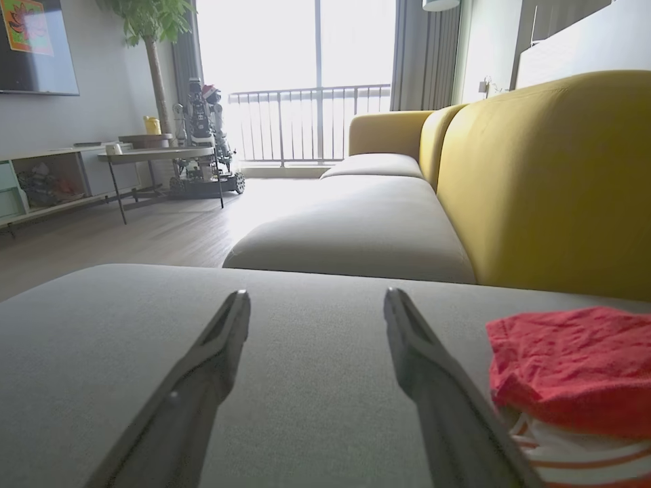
<question>Now determine: the balcony railing near <311, 122> or the spot at <609, 165>, which is farther from the camera?</question>
<answer>balcony railing near <311, 122></answer>
<question>In three-dimensional space, how far apart are the balcony railing near <311, 122> and the spot at <223, 55>? (in cm) Leave out the unit.</question>
<answer>121</answer>
<question>Which is the more distant of the spot at <607, 268> and the spot at <203, 101>?</question>
<answer>spot at <203, 101></answer>
